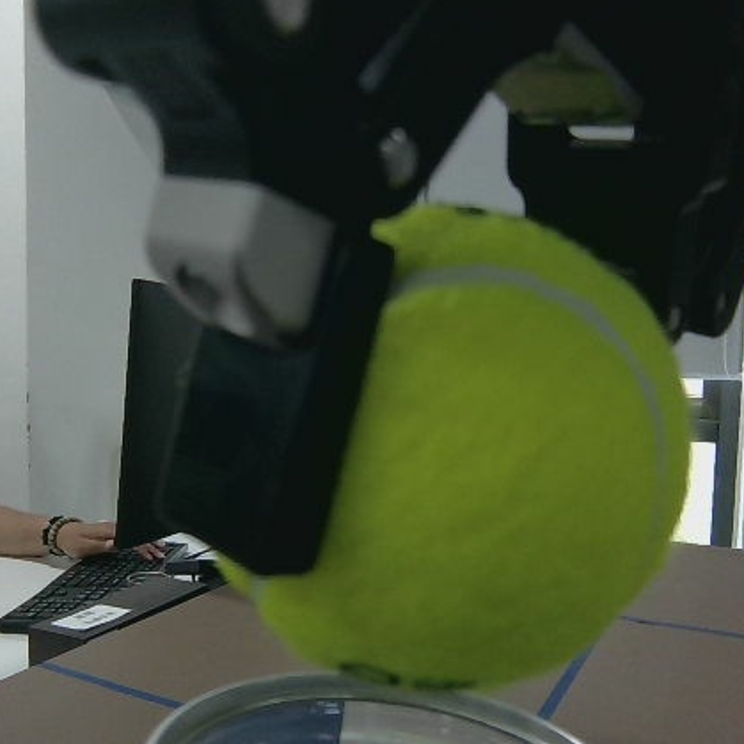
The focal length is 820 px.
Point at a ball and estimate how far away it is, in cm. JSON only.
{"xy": [505, 510], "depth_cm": 9.1}
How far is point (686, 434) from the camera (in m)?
0.109
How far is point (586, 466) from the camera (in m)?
0.094
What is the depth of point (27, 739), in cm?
57.1
